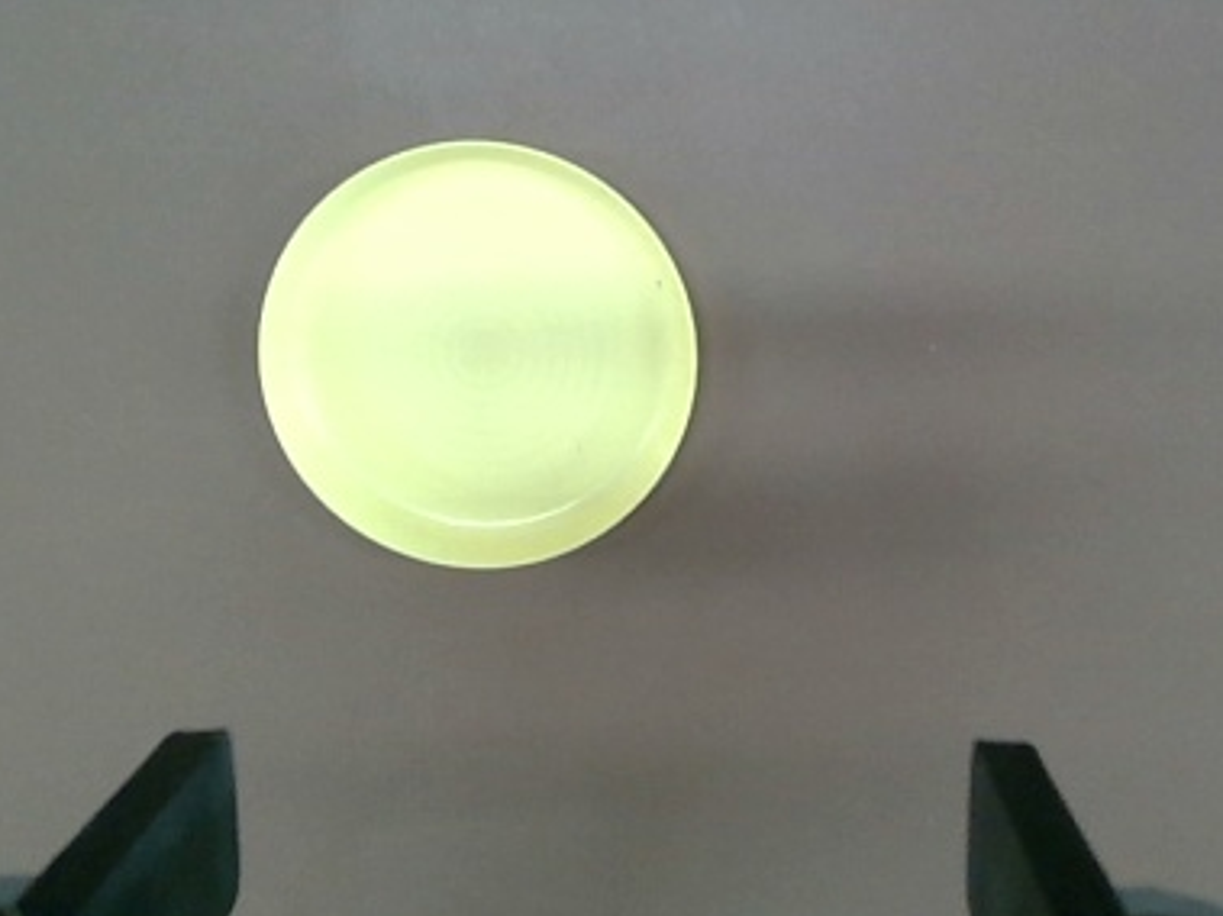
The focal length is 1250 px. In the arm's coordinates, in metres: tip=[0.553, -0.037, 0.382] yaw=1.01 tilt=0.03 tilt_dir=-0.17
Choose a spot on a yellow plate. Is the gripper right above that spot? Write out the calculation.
Yellow plate: at (475, 337)
Spot straight below the gripper: (652, 324)
Error right in the image ~ -0.077 m
Error up in the image ~ -0.005 m
Image right, in the arm's axes = (cos(yaw), sin(yaw)) = (cos(1.01), sin(1.01)) = (0.532, 0.847)
Image up, in the arm's axes = (-sin(yaw), cos(yaw)) = (-0.847, 0.532)
Move = error right * image right + error up * image up = -0.077 * (0.532, 0.847) + (-0.005) * (-0.847, 0.532) = (-0.037, -0.068) m
Goal = tip + move = (0.553, -0.037) + (-0.037, -0.068) = (0.516, -0.105) m
Length of the move = sqrt((-0.037)**2 + (-0.068)**2) = 0.077 m
Lined up (within 0.02 m)? 0.077 >= 0.02, so no
